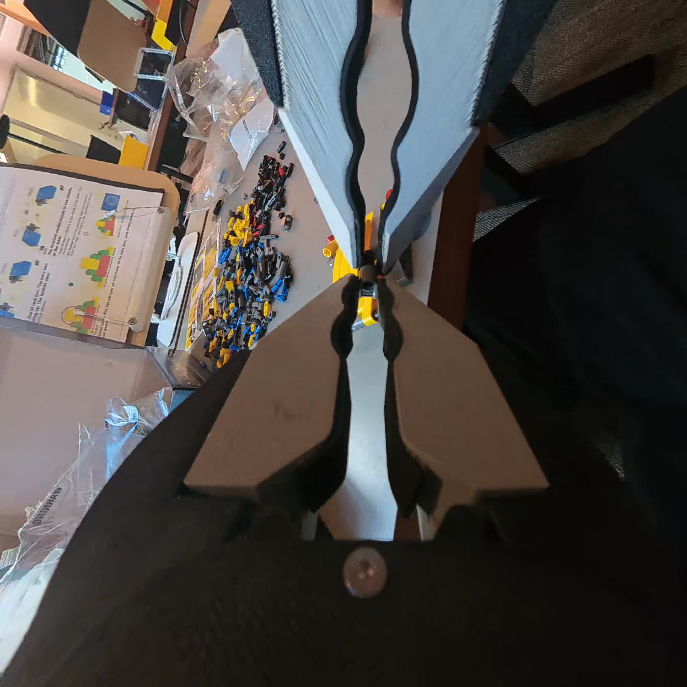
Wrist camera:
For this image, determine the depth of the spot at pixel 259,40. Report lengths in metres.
Around 0.101m.
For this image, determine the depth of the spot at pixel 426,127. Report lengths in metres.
Around 0.105m.
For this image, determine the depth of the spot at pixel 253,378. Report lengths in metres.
Around 0.089m.
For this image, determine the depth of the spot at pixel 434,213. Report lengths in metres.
Around 0.202m.
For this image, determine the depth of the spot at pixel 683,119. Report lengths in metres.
Around 0.182m.
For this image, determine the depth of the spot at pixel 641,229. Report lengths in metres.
Around 0.192m.
